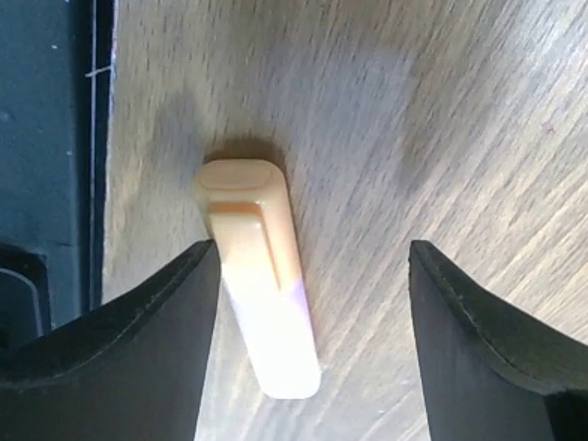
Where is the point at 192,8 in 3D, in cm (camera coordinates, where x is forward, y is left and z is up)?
(12.2, 2.1, 4.4)

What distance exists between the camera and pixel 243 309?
0.186 meters

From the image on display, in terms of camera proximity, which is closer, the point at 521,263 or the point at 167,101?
the point at 167,101

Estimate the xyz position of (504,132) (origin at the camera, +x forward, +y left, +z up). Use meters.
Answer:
(0.141, -0.052, 0.022)

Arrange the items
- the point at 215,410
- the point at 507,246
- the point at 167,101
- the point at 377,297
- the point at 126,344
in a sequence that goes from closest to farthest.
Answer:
the point at 126,344 → the point at 167,101 → the point at 507,246 → the point at 377,297 → the point at 215,410

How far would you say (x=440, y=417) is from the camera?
0.359 ft

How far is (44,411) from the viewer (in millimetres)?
65

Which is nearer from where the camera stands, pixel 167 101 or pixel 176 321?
pixel 176 321

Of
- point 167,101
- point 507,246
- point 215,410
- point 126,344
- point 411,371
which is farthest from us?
point 215,410

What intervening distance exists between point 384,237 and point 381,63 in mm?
62

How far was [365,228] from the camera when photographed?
173 millimetres

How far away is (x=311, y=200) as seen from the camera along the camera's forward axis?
0.541 feet

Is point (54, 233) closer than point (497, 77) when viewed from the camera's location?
No

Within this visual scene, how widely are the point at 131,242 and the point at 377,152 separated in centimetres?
8.3

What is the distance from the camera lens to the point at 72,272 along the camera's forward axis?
0.660ft

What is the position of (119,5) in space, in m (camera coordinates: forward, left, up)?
(0.122, 0.036, 0.045)

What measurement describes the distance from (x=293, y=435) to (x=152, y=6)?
0.766 ft

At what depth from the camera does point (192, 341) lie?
12.7 centimetres

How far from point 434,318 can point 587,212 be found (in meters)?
0.077

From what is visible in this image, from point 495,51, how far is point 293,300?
0.097 meters

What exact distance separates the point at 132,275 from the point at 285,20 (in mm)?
110

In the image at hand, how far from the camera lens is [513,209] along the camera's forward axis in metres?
0.162

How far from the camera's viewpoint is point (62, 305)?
0.712 ft
